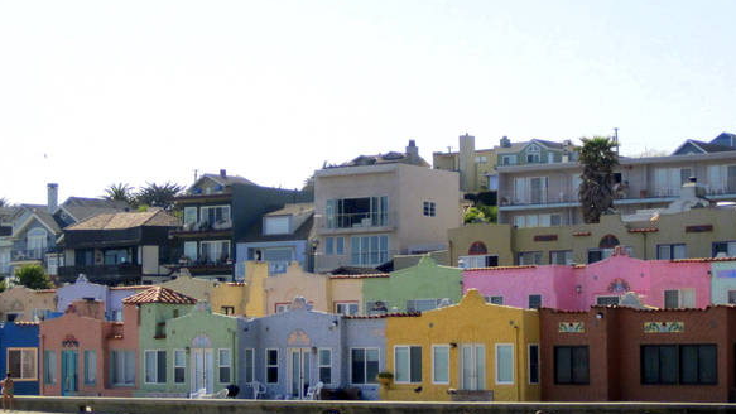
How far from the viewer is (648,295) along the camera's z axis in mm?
52366

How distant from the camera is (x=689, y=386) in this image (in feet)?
144

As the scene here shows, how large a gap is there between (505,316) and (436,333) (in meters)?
2.99

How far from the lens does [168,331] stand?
55.0 metres

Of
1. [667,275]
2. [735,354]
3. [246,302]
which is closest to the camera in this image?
[735,354]

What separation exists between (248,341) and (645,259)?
21.6 meters

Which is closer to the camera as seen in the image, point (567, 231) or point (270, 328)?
point (270, 328)

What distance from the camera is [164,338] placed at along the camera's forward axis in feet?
181

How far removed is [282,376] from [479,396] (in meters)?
9.36

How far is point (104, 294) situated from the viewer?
68480mm

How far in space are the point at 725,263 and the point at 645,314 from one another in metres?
7.63

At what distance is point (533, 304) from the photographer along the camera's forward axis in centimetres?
5405

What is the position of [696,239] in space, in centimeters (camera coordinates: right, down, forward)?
(1525, 150, 6428)

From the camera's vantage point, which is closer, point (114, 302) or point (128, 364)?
point (128, 364)

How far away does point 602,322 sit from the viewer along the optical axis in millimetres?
45049

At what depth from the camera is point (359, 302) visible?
193 feet

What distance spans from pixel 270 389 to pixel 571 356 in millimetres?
12750

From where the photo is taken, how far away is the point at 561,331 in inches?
1821

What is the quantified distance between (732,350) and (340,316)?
1488 centimetres

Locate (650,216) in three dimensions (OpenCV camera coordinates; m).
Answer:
(14.02, 0.47, 68.59)

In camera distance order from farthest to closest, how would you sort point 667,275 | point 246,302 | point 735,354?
point 246,302
point 667,275
point 735,354

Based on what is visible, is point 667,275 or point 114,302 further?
point 114,302

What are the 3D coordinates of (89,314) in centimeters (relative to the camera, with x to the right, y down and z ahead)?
(-1212, 469, 6008)
